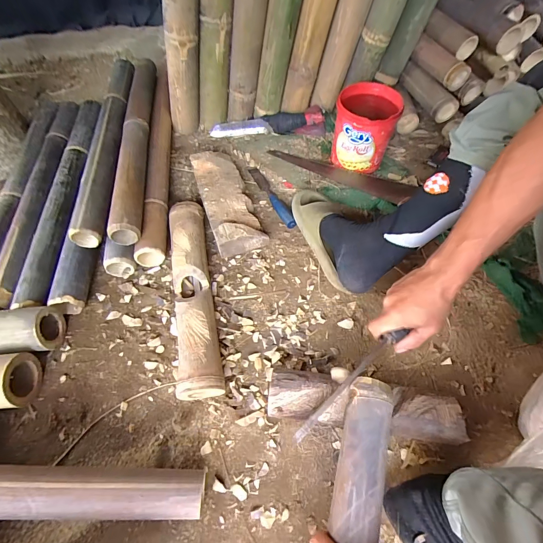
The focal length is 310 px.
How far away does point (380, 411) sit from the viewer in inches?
15.91

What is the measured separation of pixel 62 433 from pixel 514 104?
816 mm

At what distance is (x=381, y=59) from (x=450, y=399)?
2.662 feet

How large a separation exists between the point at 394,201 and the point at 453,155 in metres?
0.20

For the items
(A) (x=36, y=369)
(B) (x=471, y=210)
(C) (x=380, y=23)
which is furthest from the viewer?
(C) (x=380, y=23)

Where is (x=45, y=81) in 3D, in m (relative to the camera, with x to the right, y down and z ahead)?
(-0.740, -0.622, 1.031)

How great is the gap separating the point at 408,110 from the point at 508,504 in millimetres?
878

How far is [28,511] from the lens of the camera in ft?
1.25

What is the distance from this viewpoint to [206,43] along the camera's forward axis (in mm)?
708

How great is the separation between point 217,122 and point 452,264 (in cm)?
73.6

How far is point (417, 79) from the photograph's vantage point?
0.86 meters

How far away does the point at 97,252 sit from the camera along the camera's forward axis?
0.65 metres

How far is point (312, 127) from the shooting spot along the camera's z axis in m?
0.86

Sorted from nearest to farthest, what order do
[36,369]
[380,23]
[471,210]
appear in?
[471,210]
[36,369]
[380,23]

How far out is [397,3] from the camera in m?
0.71

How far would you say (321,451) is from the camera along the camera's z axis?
1.531 ft

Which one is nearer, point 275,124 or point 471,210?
point 471,210

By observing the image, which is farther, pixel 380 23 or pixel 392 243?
pixel 380 23

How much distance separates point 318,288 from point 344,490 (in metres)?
0.33

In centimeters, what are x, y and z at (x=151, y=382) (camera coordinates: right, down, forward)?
(-20.5, 18.8, 53.5)

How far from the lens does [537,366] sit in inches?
20.76

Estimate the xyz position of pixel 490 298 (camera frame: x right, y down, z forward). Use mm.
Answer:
(415, 51, 596)

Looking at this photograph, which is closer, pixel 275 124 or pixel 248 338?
pixel 248 338
